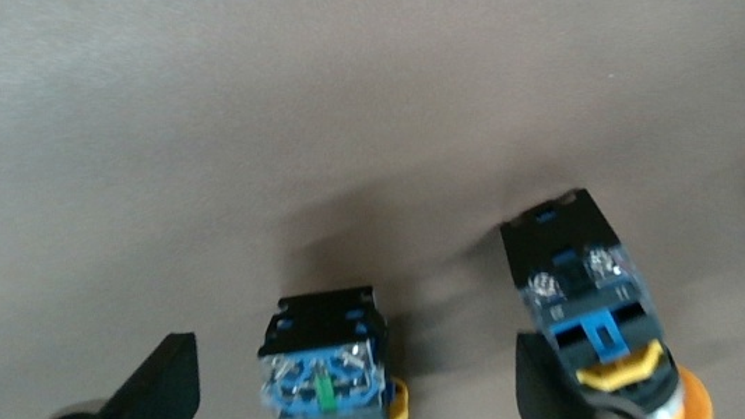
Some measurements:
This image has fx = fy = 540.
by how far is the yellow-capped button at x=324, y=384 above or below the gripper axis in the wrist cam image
9 mm down
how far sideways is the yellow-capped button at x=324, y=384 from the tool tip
10 mm to the left
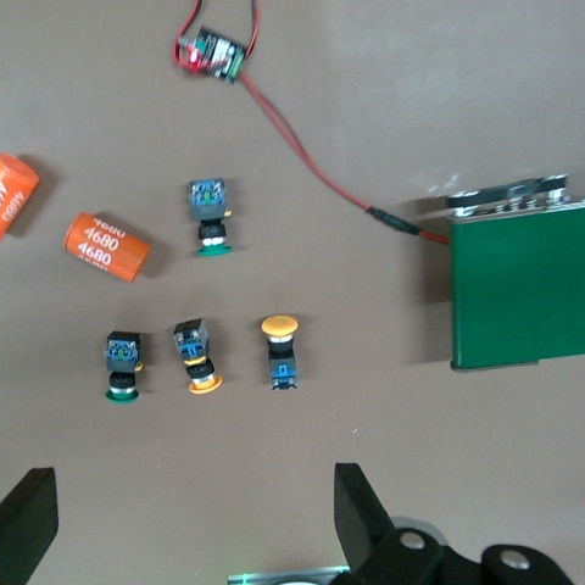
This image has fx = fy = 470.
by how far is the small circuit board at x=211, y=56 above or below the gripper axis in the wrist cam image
269 mm up
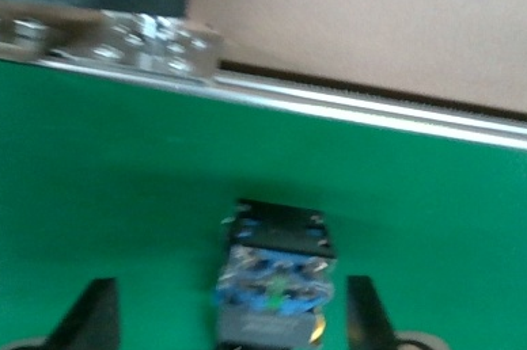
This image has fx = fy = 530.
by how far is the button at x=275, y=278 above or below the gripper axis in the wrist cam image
4 mm up
